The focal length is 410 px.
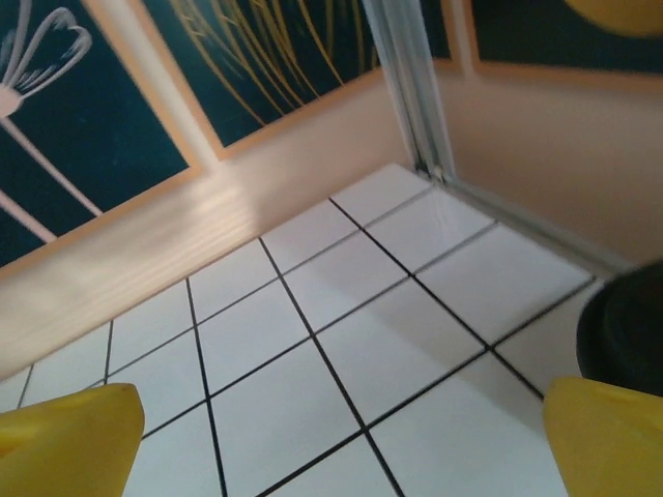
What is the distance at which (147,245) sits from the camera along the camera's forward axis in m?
0.47

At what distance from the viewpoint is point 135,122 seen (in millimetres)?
412

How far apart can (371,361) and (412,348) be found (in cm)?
3.2

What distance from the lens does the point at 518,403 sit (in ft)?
0.79

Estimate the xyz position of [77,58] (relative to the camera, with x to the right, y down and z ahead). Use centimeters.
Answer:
(-23.3, -17.9, 37.2)

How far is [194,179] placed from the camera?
458mm

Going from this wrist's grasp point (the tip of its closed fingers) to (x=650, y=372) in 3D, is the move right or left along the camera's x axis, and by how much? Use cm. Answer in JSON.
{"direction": "right", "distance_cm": 10.4}

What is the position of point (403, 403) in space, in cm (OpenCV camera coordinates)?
(4.8, 9.9, 27.0)

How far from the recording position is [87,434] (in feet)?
0.25

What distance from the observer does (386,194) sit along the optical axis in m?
0.48

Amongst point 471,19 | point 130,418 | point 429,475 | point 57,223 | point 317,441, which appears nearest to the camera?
point 130,418

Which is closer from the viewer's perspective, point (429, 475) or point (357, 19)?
point (429, 475)

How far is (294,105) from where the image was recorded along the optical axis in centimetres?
46.4

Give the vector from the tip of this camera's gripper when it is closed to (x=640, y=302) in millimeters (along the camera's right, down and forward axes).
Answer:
(114, -16, 58)

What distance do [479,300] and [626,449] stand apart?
25.0 cm

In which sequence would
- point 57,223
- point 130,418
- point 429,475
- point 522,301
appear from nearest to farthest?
point 130,418, point 429,475, point 522,301, point 57,223

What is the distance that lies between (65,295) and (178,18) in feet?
1.06

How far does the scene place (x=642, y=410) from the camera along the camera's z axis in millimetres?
72

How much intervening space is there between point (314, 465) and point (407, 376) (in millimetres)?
84

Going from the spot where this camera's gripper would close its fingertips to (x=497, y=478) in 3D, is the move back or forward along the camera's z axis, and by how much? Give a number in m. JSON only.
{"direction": "forward", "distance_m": 0.123}

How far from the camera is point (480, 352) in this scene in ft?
0.91

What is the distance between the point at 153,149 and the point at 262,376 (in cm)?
26.6

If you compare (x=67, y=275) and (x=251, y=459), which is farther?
(x=67, y=275)

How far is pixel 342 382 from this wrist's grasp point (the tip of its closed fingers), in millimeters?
215

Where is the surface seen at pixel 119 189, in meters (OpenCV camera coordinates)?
(-0.226, -0.067, 0.435)

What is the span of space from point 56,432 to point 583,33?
14.23 inches

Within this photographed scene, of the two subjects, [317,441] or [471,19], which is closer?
[317,441]
